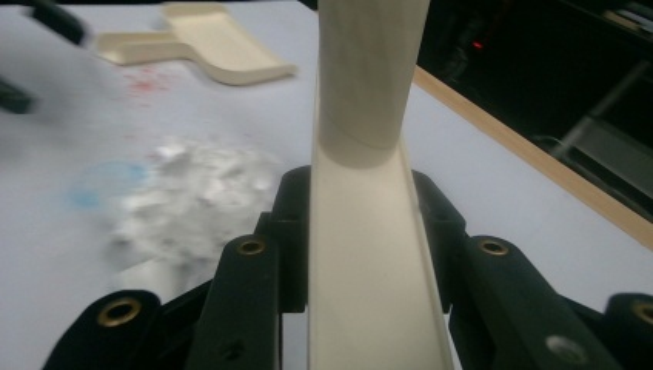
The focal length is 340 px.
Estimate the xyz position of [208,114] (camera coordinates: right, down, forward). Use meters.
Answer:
(-0.111, -0.066, 0.317)

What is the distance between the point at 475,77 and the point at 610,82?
0.605 meters

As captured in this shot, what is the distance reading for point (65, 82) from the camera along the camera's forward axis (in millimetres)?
300

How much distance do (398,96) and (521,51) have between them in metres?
1.814

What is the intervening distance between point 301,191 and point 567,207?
0.371 metres

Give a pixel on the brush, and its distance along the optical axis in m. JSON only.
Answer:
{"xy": [368, 253], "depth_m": 0.078}

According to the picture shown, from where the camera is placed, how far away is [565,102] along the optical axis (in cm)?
142.7

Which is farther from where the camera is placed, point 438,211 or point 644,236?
point 644,236

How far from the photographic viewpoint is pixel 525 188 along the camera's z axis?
0.357 meters

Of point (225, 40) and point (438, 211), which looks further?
point (225, 40)

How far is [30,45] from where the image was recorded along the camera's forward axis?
32.4cm

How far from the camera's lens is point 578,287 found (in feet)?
0.913

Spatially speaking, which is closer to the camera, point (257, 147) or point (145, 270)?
point (145, 270)

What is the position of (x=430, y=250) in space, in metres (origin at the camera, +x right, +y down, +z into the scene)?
(0.025, 0.016, 0.081)

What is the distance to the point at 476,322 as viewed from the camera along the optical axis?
65 millimetres

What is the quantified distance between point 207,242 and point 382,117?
0.565 feet

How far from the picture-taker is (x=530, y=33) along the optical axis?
149.2cm

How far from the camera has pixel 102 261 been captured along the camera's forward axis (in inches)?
7.89
